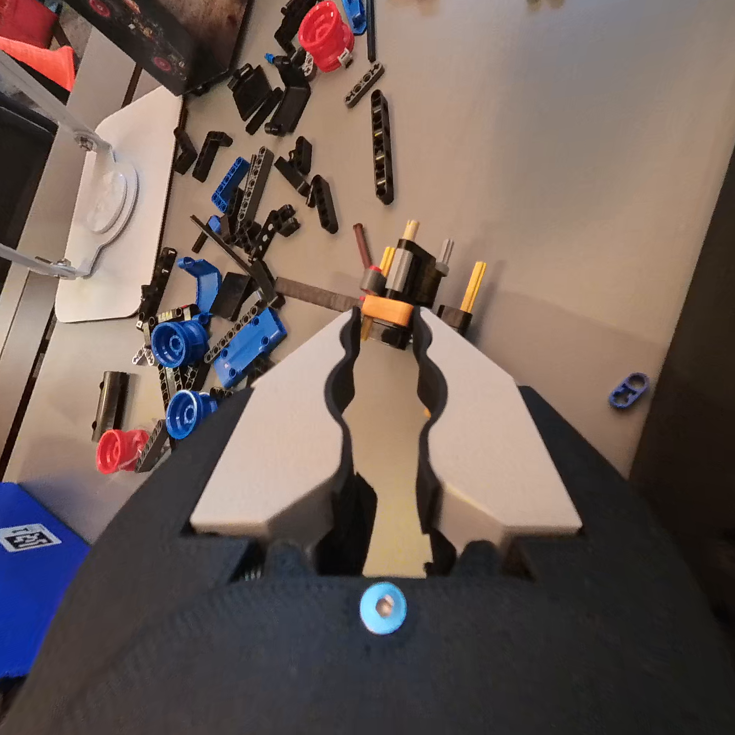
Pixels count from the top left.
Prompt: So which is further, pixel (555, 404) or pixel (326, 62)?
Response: pixel (326, 62)

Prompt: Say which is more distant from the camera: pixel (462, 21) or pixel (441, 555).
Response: pixel (462, 21)

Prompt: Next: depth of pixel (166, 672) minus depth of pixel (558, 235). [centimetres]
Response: about -10.9 cm

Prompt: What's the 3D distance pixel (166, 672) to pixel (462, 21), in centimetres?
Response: about 28.3 cm

